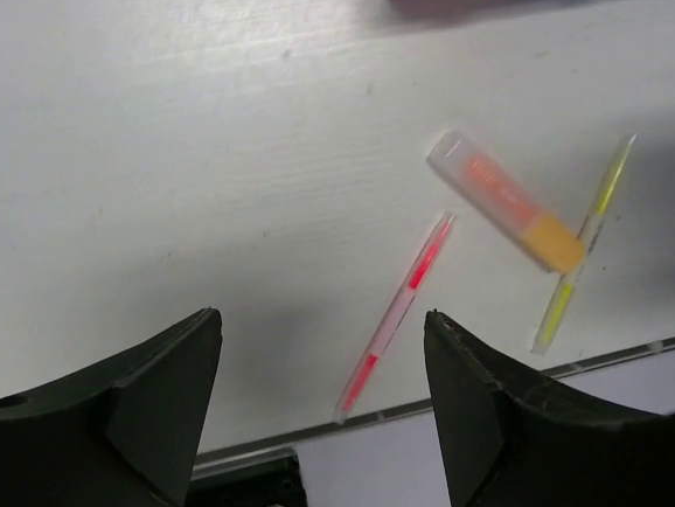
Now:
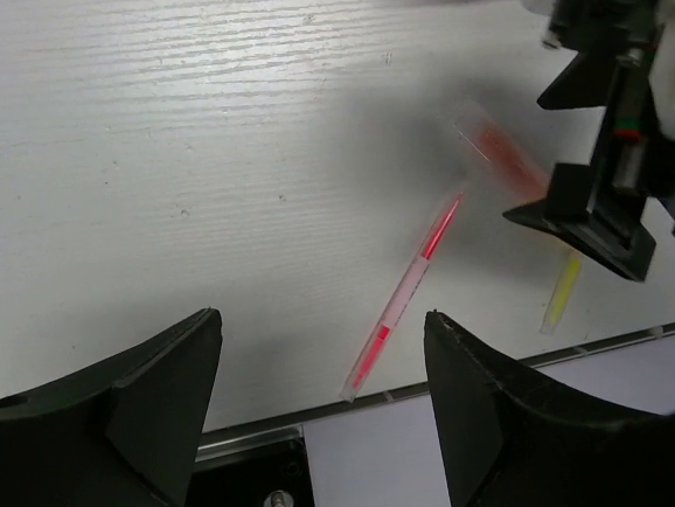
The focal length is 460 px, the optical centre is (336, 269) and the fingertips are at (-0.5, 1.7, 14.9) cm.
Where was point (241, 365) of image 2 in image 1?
[242, 374]
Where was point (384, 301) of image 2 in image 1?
[373, 327]
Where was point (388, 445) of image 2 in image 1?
[381, 461]
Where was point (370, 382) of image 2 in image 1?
[361, 404]
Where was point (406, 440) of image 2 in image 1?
[399, 456]
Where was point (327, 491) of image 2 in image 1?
[322, 505]
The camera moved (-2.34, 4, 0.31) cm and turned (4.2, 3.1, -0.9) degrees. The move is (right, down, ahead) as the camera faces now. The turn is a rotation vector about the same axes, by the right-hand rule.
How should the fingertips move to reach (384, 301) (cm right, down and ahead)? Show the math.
In image 1: (373, 327)
Lens distortion: small
With the camera's turn undone = (373, 327) rotated by (-4.2, -3.1, 0.9) degrees = (347, 362)
Disparity in y = 362 − 301 = 61 px
Pixels from centre = 362 − 269 = 93 px
Depth = (focal length × move down − pixels from centre × move ahead) / disparity = (460 × 4 − 93 × 0.31) / 61 = (1840 − 28.83) / 61 = 1811.17 / 61 = 29.7 cm
Right of the camera = (x − centre x) × depth / focal length = (384 − 336) × 29.7 / 460 = 3.1 cm
Down from the camera = (y − centre y) × depth / focal length = (301 − 269) × 29.7 / 460 = 2.1 cm
From the fingertips = (right, down, depth) − fingertips = (3.1, 2.1, 29.7) − (-0.5, 1.7, 14.9) = (3.6, 0.4, 14.8) cm
If I closed now, would that point be between the fingertips? no
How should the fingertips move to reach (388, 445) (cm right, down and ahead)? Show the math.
In image 1: (381, 461)
Lens distortion: small
With the camera's turn undone = (381, 461) rotated by (-4.2, -3.1, 0.9) degrees = (354, 502)
Disparity in y = 502 − 445 = 57 px
Pixels from centre = 502 − 269 = 233 px
Depth = (focal length × move down − pixels from centre × move ahead) / disparity = (460 × 4 − 233 × 0.31) / 57 = (1840 − 72.23) / 57 = 1767.77 / 57 = 31.0 cm
Right of the camera = (x − centre x) × depth / focal length = (388 − 336) × 31.0 / 460 = 3.5 cm
Down from the camera = (y − centre y) × depth / focal length = (445 − 269) × 31.0 / 460 = 11.9 cm
From the fingertips = (right, down, depth) − fingertips = (3.5, 11.9, 31.0) − (-0.5, 1.7, 14.9) = (4.0, 10.2, 16.1) cm
If I closed now, would that point be between the fingertips? no
